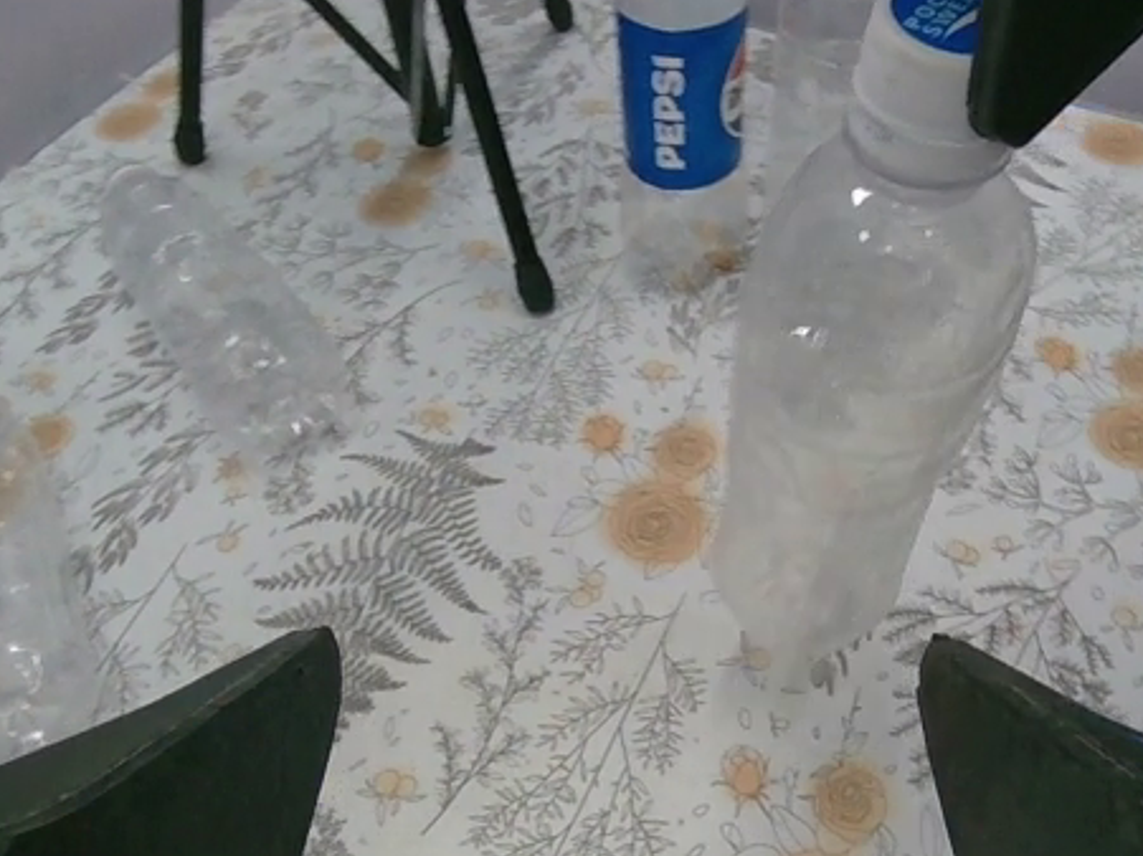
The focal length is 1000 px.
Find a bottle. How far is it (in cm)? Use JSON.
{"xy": [888, 282], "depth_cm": 19.8}
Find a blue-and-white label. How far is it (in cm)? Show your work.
Pixel: (685, 79)
Endpoints: (624, 104), (743, 99)
Size in the image = √((743 - 624)² + (104 - 99)²) = 119 px
Actual size ≈ 5.1 cm
Distance from the camera = focal length × actual size / size in the image = 1000 × 5.1 / 119 = 42.9 cm
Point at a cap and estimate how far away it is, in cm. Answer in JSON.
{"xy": [916, 62], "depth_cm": 16.6}
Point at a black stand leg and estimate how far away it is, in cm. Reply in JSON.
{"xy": [188, 92], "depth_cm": 54.6}
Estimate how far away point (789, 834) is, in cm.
35.6
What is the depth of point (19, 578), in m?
0.428
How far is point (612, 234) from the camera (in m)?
0.536
